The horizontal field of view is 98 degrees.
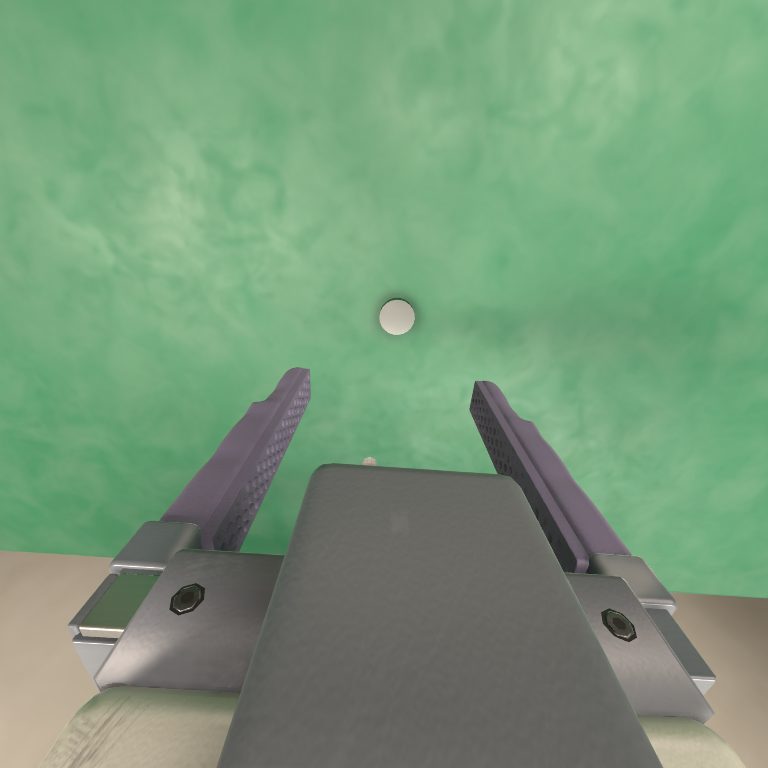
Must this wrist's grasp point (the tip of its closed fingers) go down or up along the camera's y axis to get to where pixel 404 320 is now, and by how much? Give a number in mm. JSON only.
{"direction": "up", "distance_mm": 57}

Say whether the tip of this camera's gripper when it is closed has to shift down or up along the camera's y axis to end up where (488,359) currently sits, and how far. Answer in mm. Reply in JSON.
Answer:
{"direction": "up", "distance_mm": 25}

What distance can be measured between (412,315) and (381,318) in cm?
2.6

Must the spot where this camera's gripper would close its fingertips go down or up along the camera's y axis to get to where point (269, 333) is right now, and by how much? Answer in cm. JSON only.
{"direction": "up", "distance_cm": 4.8}

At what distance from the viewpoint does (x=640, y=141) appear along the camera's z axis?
239 mm

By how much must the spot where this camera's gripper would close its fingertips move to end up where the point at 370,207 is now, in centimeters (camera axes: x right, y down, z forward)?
(-1.4, -13.9, 9.0)

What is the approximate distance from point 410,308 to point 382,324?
27 millimetres

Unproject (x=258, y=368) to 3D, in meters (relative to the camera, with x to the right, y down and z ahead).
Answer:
(-0.119, -0.015, 0.316)

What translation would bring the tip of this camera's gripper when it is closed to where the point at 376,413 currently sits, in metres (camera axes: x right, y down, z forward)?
(-0.011, 0.027, 0.166)

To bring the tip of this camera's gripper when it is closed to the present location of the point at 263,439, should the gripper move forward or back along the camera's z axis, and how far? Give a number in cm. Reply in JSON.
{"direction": "back", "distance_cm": 6.0}

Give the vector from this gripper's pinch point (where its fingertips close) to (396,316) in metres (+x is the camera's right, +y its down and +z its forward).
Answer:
(0.007, -0.060, 0.115)

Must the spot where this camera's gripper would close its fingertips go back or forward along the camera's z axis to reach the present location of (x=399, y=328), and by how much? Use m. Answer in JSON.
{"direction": "forward", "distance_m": 0.119}

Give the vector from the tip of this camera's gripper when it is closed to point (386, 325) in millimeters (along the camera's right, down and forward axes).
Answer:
(-2, -53, 118)

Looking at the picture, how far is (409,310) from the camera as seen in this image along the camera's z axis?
28.1cm

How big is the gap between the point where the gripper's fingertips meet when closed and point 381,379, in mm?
151

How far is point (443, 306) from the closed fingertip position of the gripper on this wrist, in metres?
0.148

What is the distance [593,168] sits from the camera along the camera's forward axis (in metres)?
0.246

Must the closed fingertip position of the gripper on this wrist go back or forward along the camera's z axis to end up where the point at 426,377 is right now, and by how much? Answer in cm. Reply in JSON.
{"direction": "forward", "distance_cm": 14.9}

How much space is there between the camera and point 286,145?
24.3 centimetres

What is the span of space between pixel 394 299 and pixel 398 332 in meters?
0.028
